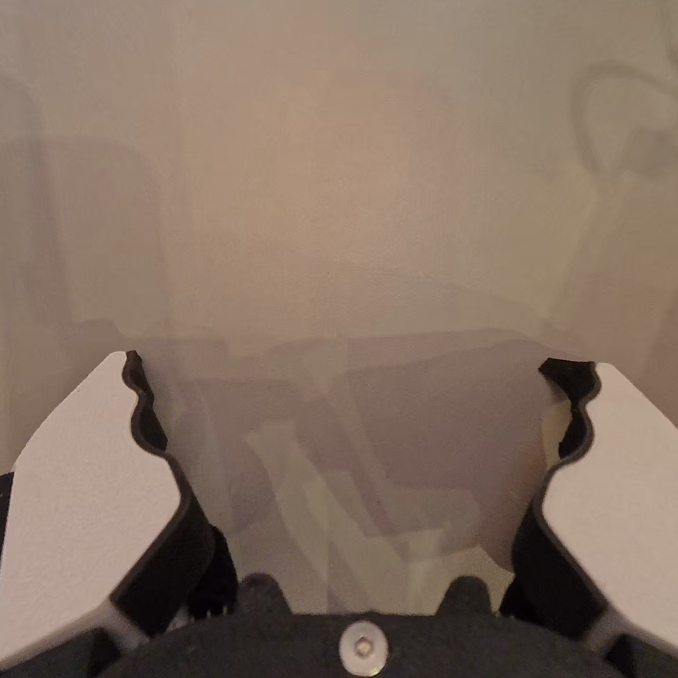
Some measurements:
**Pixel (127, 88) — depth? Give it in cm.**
15.7cm

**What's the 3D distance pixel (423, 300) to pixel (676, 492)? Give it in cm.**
8.6cm

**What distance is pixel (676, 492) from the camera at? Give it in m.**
0.069m

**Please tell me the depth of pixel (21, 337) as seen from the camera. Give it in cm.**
14.0cm

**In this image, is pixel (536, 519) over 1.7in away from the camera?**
yep

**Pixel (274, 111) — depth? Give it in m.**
0.153m

